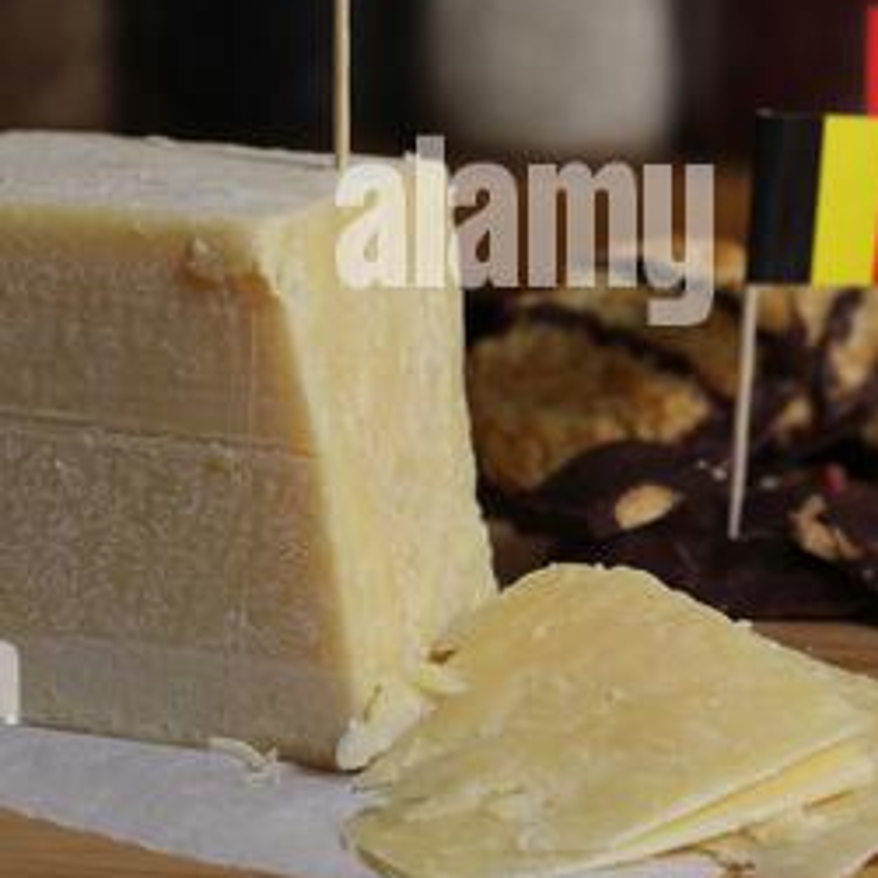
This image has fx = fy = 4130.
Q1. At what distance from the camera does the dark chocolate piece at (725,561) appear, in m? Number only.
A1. 0.58

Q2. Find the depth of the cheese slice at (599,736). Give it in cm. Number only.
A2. 50

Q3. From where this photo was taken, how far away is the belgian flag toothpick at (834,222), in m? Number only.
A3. 0.58

